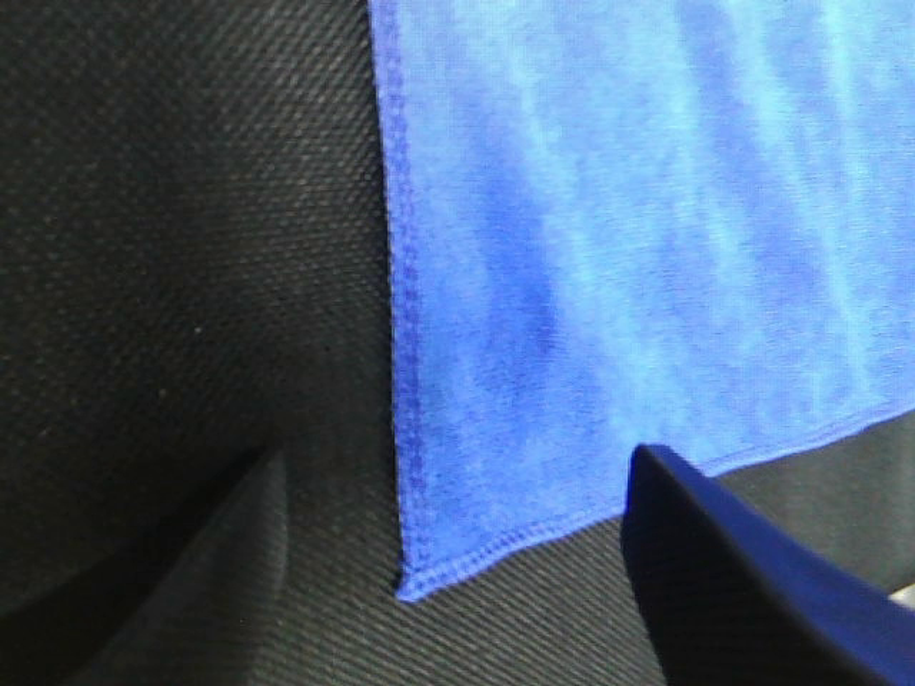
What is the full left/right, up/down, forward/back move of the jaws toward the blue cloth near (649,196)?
Travel 45 millimeters to the right, 40 millimeters up and 58 millimeters forward.

